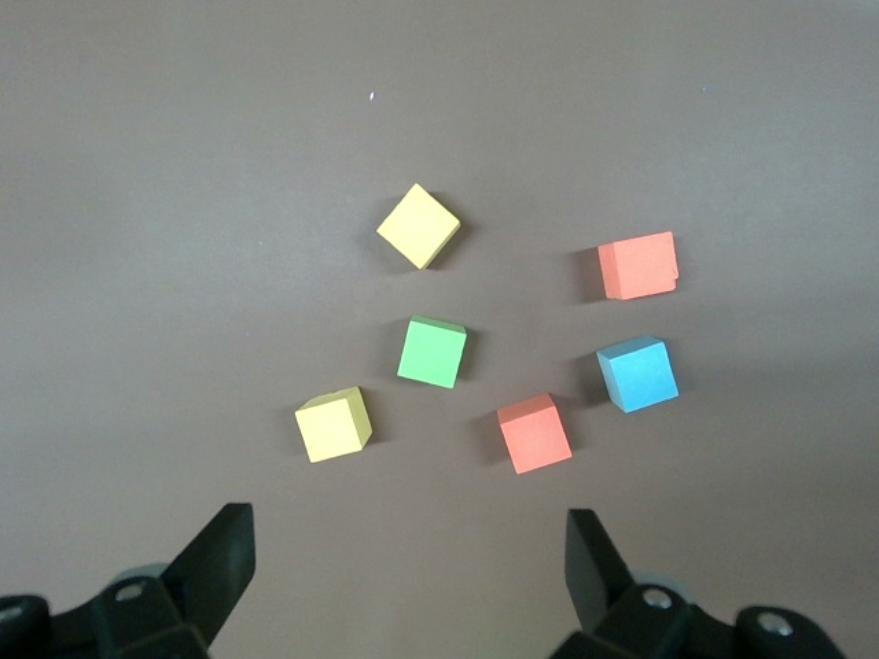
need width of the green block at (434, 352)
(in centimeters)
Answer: 6.2 cm
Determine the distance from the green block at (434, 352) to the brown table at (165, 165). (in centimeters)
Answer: 37.9 cm
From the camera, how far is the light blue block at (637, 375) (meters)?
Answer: 0.558 m
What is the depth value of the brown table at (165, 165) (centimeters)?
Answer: 60.7 cm
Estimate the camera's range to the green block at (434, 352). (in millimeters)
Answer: 562 mm
